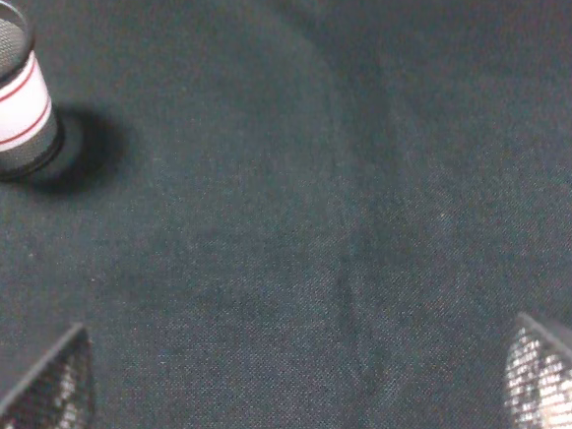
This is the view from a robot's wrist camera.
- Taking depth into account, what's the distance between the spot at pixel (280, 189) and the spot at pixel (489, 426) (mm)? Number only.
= 212
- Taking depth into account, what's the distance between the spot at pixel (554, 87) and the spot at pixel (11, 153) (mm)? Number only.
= 447
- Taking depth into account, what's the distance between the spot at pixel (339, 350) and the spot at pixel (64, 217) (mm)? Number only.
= 212
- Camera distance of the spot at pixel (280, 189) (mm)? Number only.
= 453
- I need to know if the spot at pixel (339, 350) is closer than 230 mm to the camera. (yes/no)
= No.
